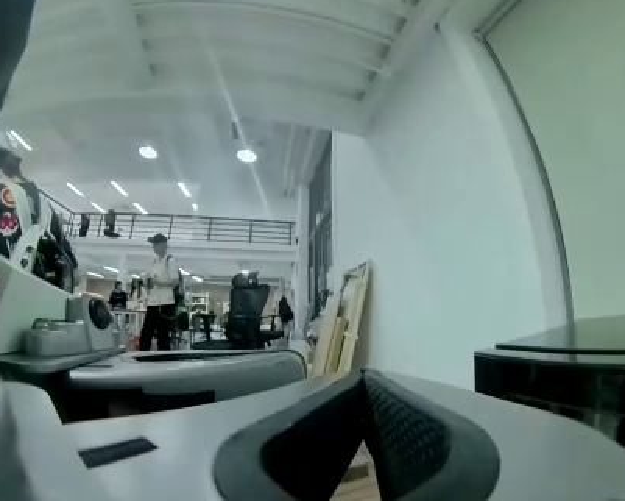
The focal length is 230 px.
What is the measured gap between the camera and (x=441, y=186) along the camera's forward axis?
3.436 ft

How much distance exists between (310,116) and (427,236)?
1.446m

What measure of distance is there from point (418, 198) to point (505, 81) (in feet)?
2.579

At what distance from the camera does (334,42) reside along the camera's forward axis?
55.79 inches

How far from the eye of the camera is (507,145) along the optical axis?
642mm

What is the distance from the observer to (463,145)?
35.12 inches

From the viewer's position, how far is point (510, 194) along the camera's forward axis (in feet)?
2.100

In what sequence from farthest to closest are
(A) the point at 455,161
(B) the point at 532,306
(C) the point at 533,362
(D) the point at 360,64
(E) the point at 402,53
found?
(D) the point at 360,64
(E) the point at 402,53
(A) the point at 455,161
(B) the point at 532,306
(C) the point at 533,362

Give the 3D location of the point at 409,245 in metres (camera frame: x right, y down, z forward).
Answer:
(0.574, -0.031, 1.317)

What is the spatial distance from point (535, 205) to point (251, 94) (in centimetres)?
208.2

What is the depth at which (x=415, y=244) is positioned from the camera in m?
1.259

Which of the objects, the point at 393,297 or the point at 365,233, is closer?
the point at 393,297

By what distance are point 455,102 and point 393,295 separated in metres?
1.200

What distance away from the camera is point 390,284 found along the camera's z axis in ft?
4.915

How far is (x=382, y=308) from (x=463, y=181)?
1019 mm

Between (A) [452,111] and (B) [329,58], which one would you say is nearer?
(A) [452,111]

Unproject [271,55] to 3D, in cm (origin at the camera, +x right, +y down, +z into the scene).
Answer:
(-37.7, -147.4, 154.3)

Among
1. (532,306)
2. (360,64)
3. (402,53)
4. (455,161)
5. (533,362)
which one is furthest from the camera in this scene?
(360,64)

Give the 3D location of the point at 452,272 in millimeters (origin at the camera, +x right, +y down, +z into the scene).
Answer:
(641, 100, 947)

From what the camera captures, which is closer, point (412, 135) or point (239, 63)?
point (412, 135)

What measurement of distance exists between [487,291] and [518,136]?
0.652 meters

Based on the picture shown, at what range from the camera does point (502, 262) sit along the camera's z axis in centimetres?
67.7

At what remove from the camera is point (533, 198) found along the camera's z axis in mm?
583
